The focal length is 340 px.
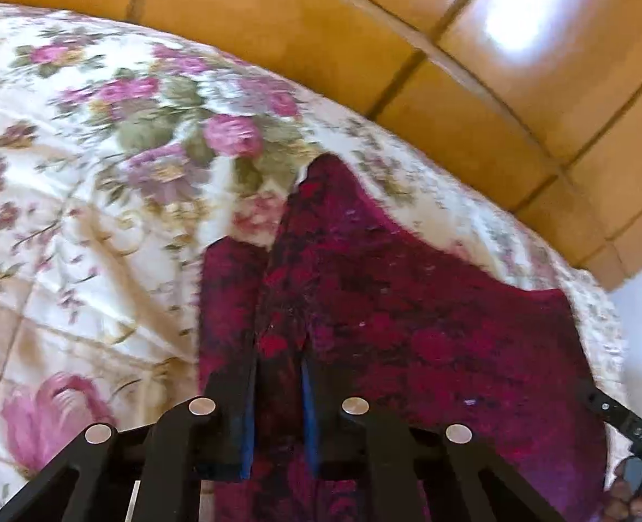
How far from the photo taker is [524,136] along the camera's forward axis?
0.494 meters

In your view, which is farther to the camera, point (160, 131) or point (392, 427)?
point (160, 131)

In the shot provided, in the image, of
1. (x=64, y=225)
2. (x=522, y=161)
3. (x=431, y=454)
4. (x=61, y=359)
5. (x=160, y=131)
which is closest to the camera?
(x=431, y=454)

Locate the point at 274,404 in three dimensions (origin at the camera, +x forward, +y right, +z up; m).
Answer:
(0.094, -0.013, -0.042)

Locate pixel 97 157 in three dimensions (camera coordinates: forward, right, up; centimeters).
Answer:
(17.9, -14.2, 6.8)

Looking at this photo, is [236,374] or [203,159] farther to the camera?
[203,159]

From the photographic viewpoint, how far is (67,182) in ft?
0.519

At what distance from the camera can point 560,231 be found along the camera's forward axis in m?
0.687

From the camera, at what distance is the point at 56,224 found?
0.143 meters

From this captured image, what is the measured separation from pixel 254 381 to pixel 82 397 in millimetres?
90

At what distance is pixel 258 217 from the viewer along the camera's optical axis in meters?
0.227

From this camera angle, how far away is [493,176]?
571mm

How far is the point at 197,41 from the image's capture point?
1.216 feet

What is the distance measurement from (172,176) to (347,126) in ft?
0.734

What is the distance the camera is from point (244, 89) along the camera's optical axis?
0.966 ft

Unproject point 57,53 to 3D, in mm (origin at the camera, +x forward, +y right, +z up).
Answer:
(197, -231, 193)

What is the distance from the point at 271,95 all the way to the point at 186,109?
0.338ft

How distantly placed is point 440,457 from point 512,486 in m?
0.020

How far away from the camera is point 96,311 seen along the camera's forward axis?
0.135 metres

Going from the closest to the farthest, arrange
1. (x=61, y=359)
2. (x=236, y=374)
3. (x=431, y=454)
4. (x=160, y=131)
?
(x=431, y=454)
(x=236, y=374)
(x=61, y=359)
(x=160, y=131)

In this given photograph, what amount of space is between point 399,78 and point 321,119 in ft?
0.604

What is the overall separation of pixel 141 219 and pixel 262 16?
0.342 meters
